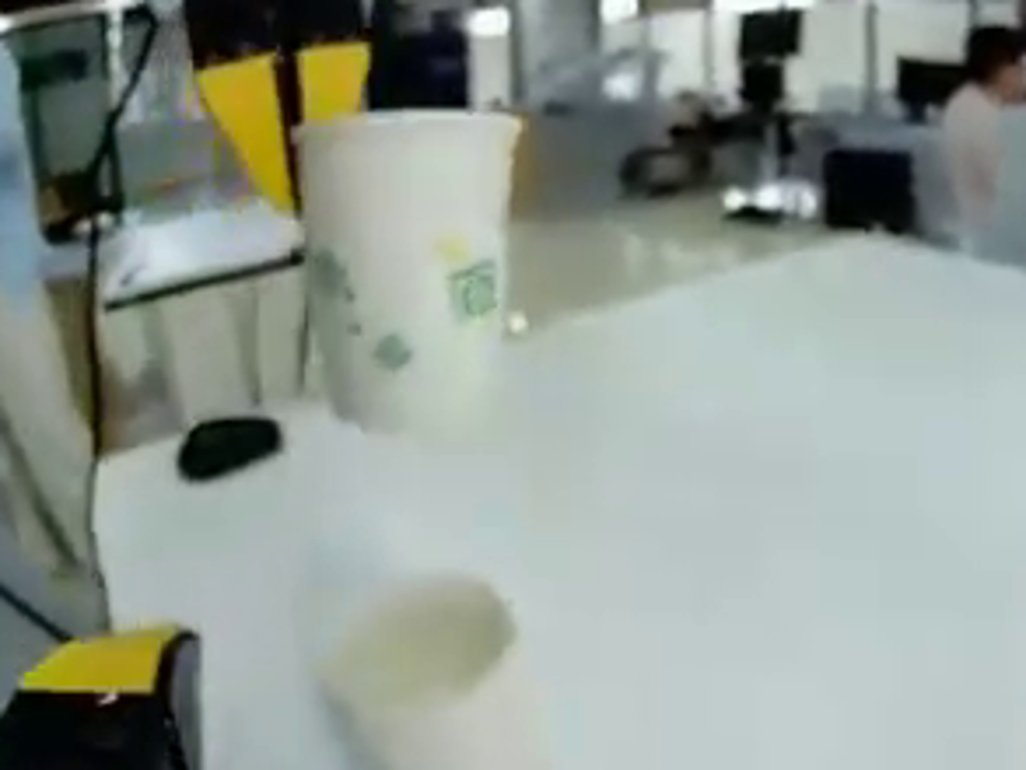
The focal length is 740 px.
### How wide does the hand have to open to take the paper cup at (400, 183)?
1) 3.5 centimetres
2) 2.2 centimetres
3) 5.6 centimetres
3)

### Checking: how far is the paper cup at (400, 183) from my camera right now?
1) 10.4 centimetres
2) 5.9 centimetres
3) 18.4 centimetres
3)

